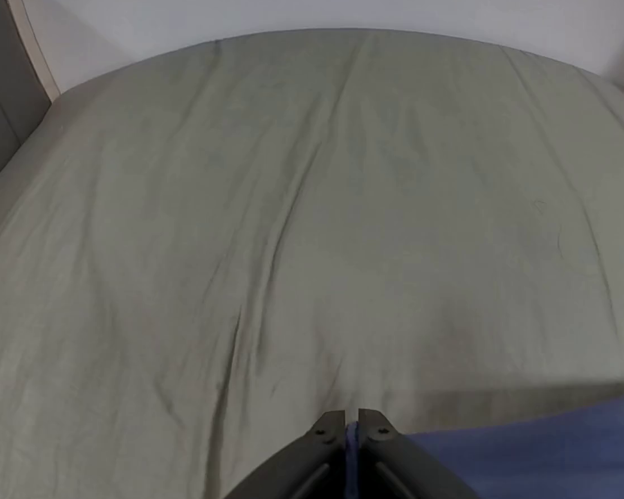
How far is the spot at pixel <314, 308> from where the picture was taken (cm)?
Approximately 19.9 centimeters.

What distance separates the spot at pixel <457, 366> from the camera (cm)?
Looks like 16.8 centimeters.

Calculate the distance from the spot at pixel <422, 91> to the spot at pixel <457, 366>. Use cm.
Best guess: 33.6 centimeters.

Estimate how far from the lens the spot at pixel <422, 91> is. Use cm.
Approximately 35.9 centimeters.

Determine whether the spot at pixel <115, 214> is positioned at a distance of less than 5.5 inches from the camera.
no

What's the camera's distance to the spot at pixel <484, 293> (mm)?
It's roughly 194 millimeters from the lens.

